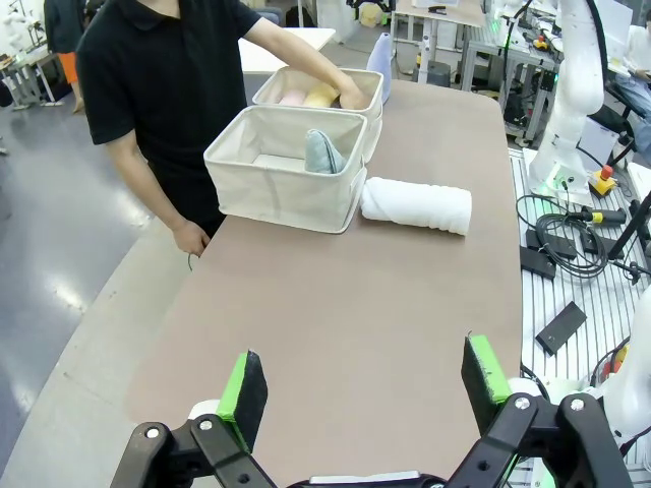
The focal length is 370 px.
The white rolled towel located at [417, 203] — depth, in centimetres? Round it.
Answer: 66 cm
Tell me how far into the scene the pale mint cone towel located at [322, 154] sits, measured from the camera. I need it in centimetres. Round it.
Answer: 60 cm
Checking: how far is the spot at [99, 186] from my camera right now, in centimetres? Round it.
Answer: 225 cm
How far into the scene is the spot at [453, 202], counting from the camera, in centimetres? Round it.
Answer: 65 cm
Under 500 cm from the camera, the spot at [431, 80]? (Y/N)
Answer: Y
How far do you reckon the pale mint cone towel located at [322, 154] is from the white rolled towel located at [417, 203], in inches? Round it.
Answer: 8 in
